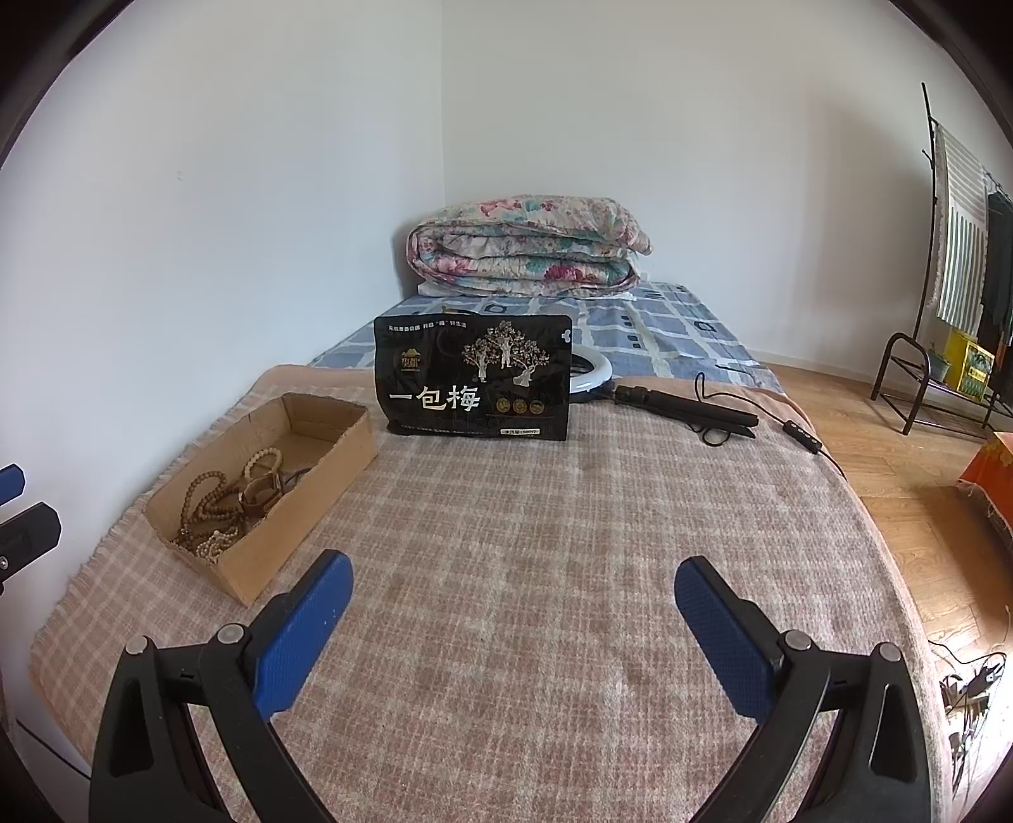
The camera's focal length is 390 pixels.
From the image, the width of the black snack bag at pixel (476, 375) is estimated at 143 mm.
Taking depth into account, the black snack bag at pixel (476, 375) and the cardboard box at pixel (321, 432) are 218 mm apart.
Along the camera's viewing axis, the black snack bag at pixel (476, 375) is 450 mm out.
